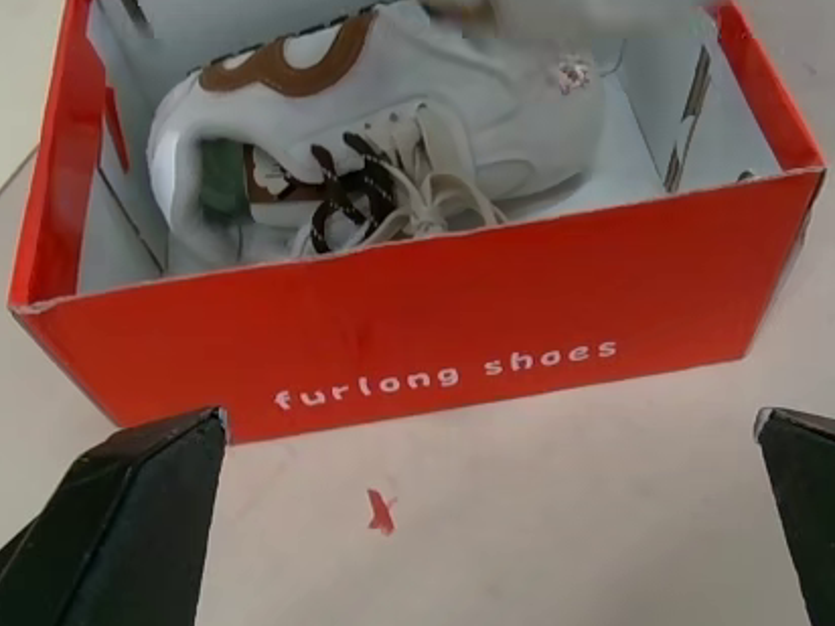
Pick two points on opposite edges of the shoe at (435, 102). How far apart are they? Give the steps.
Physical span ≈ 15.1 cm
Opposite edges: (150, 138), (598, 82)
Span in the image = √((598 - 150)² + (138 - 82)²) = 451 px
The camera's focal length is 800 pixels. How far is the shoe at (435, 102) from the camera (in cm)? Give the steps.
Depth = focal length · physical span / span in the image = 800 · 15.1 / 451 = 26.8 cm
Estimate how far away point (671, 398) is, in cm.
24.4
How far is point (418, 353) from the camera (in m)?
0.23
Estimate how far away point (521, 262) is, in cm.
20.0
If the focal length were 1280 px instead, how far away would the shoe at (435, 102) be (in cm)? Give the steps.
Depth = focal length · physical span / span in the image = 1280 · 15.1 / 451 = 42.9 cm
